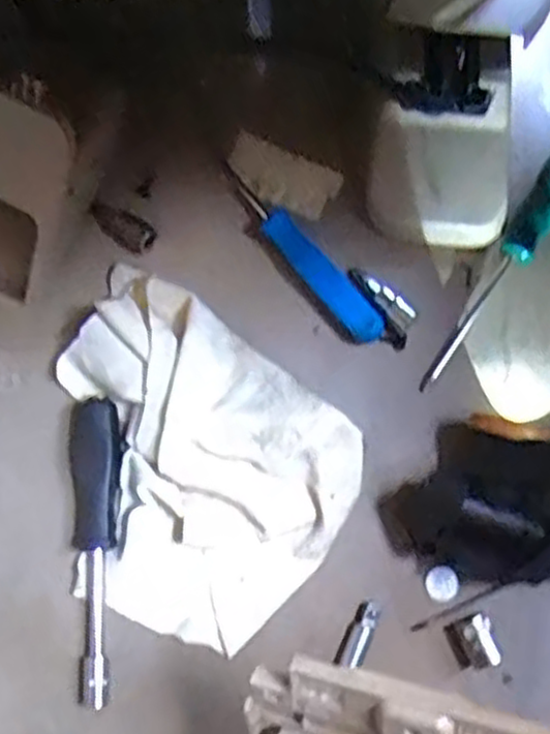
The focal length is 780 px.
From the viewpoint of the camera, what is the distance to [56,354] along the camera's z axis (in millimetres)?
474

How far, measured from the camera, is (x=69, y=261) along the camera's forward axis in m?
0.480

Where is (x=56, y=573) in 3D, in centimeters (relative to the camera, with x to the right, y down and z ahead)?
(-12.5, 11.8, 46.0)

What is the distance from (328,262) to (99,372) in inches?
5.92

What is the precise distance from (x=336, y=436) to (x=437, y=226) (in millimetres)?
144

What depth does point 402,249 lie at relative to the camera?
48.4cm

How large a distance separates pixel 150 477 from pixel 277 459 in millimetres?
72

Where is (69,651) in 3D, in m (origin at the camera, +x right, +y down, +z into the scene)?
(-0.114, 0.158, 0.449)

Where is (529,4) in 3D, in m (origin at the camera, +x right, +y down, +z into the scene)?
(0.136, -0.194, 0.406)

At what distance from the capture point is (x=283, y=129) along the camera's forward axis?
59.3cm

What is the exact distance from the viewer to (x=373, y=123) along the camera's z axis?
63.0 centimetres

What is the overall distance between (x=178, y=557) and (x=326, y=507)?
8.8cm

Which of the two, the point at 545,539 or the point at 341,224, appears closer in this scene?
the point at 545,539

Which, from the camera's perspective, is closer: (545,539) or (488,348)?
(545,539)

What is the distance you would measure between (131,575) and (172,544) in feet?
0.089

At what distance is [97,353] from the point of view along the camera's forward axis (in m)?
0.457

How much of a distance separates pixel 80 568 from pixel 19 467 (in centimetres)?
7.3

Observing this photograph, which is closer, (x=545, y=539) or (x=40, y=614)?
(x=545, y=539)

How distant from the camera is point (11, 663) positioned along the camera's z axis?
45.0 cm

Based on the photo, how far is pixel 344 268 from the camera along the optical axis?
1.586ft

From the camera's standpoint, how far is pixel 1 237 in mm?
442
